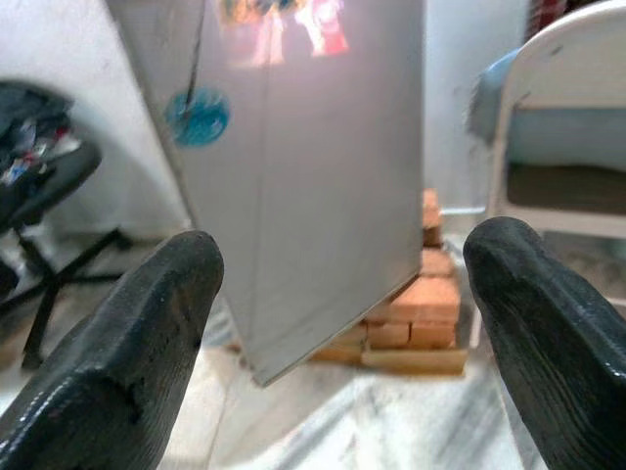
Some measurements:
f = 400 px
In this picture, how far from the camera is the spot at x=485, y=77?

I'd say 69.6 cm.

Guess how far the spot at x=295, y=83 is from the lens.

Maybe 51.0 cm.

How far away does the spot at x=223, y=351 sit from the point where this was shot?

The camera is 107.4 cm from the spot at x=223, y=351.

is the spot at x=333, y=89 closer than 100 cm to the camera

Yes

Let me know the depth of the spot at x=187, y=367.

The spot at x=187, y=367 sits about 8.1 cm away.

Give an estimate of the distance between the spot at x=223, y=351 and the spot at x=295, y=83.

The distance is about 79.5 cm.

